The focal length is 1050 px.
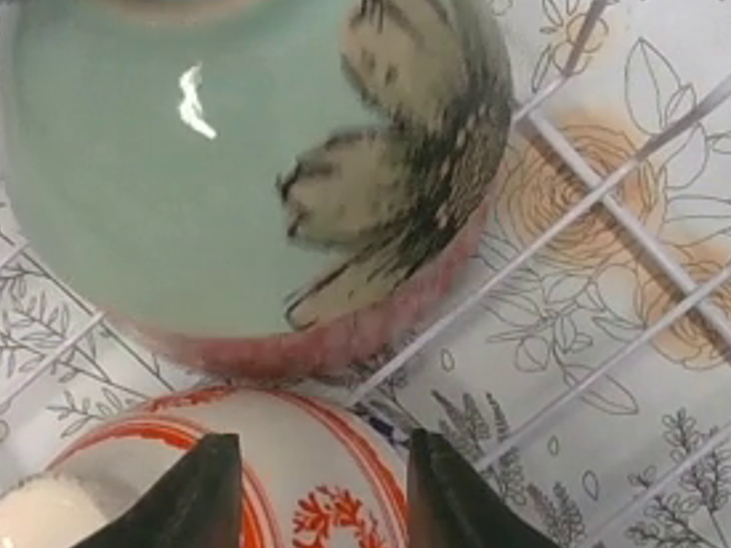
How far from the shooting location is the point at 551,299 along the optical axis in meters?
0.27

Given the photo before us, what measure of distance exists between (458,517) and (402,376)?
0.17m

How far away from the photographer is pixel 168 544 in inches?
3.87

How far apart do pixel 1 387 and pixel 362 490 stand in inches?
5.38

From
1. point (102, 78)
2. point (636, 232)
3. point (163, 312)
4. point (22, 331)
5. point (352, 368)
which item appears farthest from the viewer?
point (22, 331)

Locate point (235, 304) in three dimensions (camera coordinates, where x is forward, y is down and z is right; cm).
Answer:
(21.0, 0.6, -2.6)

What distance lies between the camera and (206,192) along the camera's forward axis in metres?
0.20

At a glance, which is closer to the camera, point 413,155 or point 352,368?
point 413,155

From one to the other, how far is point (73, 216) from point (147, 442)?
0.05 metres

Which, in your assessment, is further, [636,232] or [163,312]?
[636,232]

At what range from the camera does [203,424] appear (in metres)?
0.21

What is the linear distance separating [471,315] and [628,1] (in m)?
0.09

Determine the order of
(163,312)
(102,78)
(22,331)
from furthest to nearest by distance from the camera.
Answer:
(22,331)
(163,312)
(102,78)

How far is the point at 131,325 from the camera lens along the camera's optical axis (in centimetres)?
22.1

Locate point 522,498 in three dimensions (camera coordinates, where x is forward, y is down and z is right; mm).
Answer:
(262, 57, 39)

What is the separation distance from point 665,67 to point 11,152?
0.538 feet

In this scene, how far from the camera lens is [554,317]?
268 mm

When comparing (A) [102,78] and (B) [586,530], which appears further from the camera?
(B) [586,530]

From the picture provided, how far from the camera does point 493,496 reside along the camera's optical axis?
4.44 inches

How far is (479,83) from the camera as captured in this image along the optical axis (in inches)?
8.51

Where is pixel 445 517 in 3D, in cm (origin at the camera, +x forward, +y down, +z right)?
(10.9, 2.6, 0.8)

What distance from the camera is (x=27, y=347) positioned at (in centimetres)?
29.5

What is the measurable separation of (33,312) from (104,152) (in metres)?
0.12
